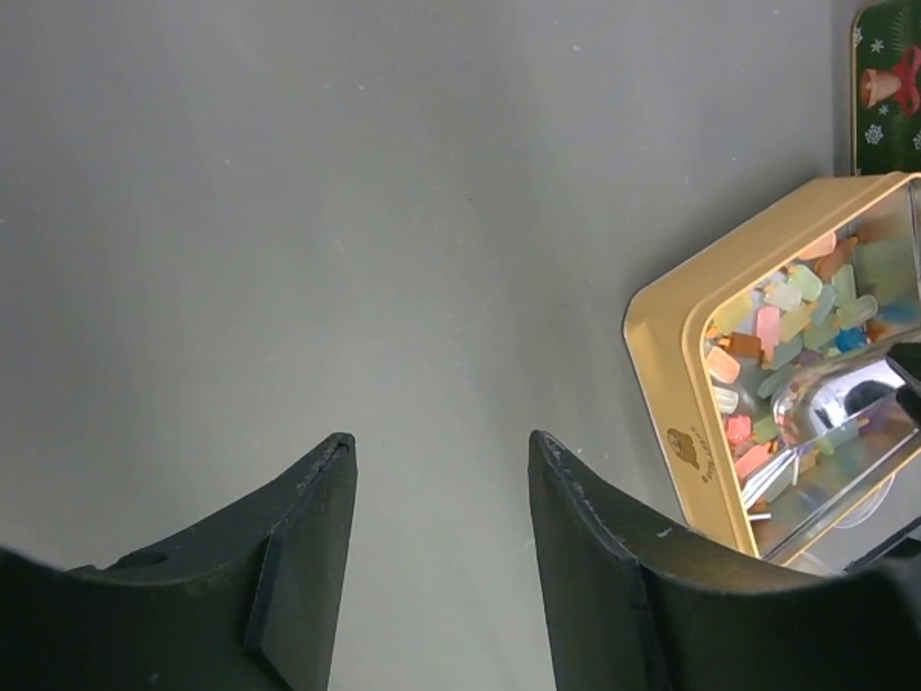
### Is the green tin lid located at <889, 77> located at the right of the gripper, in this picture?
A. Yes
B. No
A. Yes

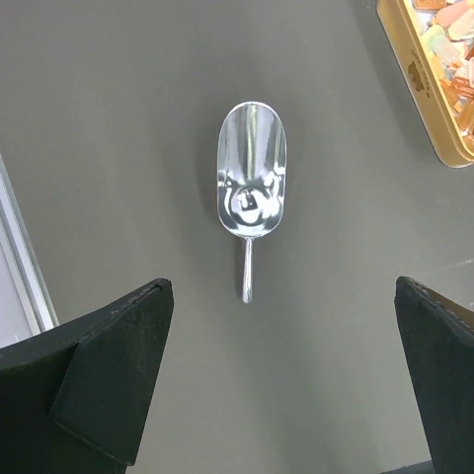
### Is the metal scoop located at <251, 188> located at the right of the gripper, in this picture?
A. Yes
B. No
B. No

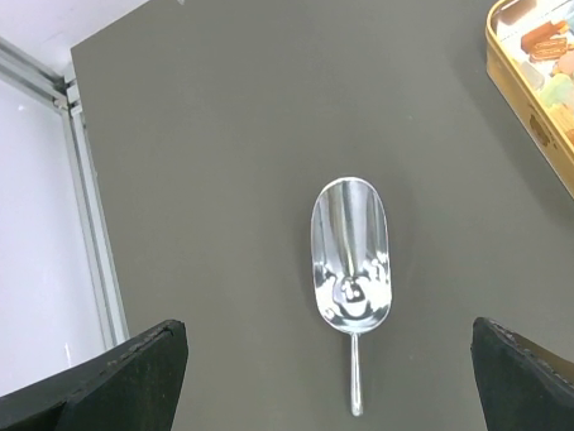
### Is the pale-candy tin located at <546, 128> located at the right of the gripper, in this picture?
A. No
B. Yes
B. Yes

